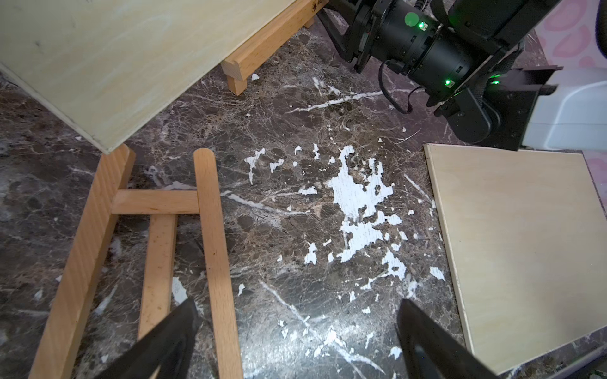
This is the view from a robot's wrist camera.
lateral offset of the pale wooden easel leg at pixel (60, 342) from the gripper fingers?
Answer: left 163 millimeters
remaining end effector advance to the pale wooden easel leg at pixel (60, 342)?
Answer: roughly 23 millimeters
